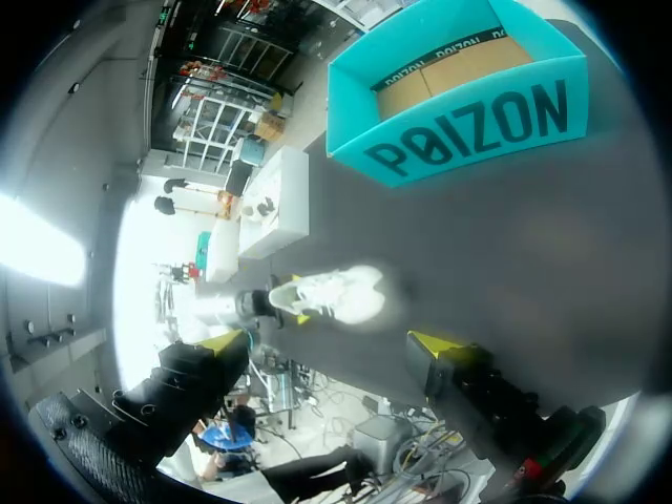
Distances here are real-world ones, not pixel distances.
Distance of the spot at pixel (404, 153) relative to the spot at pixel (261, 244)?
21.2 inches
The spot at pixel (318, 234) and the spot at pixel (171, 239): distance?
171.0 inches
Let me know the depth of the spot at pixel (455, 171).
12.0 inches
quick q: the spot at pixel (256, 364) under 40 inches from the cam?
No
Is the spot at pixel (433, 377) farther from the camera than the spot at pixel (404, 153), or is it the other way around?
The spot at pixel (404, 153)
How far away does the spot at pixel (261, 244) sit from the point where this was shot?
27.5 inches
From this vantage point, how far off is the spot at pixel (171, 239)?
142.3 inches
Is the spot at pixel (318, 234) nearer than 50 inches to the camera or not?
Yes
